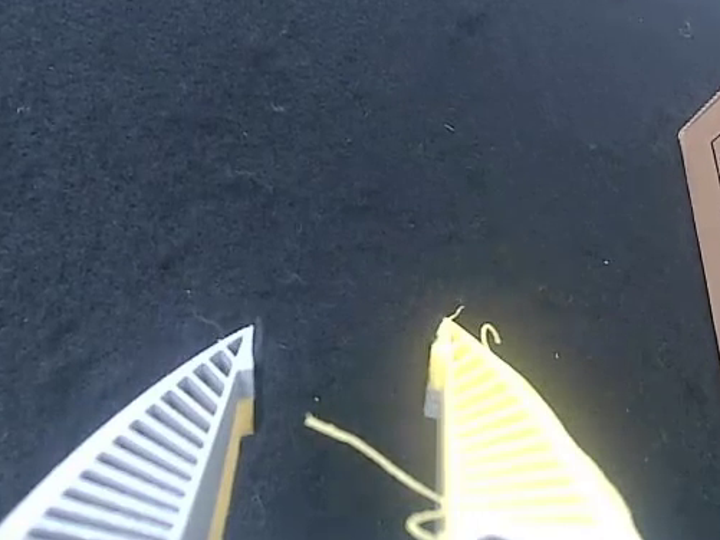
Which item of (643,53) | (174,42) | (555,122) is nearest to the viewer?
(174,42)

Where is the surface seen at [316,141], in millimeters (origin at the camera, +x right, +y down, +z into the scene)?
(-16, -47, 237)

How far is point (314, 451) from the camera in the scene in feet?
0.610

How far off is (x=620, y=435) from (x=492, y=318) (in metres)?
0.053

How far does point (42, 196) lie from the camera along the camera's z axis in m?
0.199

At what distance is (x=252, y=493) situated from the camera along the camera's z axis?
0.579ft

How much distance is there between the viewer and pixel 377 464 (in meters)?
0.189

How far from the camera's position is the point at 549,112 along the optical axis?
27.4cm

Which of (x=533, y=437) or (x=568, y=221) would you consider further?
(x=568, y=221)

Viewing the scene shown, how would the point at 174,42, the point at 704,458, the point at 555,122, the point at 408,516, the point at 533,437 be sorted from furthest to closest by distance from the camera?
the point at 555,122, the point at 174,42, the point at 704,458, the point at 408,516, the point at 533,437

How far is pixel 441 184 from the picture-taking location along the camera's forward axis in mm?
242

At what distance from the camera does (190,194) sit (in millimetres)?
213

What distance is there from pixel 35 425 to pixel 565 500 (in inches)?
5.41

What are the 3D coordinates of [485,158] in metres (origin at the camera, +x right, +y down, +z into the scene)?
(0.048, -0.043, 0.254)

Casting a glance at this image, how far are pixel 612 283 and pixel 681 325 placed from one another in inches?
1.09

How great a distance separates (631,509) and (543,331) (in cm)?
5.9

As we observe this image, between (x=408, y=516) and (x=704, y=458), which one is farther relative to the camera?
(x=704, y=458)

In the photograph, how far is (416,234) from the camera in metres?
0.229

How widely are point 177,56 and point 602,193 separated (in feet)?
0.562

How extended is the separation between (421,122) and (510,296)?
3.04 inches

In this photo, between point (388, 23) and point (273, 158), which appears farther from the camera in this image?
point (388, 23)

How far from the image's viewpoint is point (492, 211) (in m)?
0.242

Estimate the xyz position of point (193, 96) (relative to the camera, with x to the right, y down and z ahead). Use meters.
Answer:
(-0.060, -0.062, 0.233)
